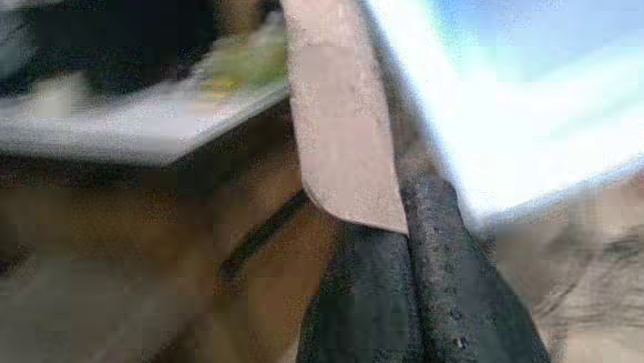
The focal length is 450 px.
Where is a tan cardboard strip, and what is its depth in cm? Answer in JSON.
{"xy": [333, 104], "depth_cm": 9.3}
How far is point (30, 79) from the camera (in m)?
0.87
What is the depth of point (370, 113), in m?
0.09
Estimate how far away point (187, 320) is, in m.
0.88
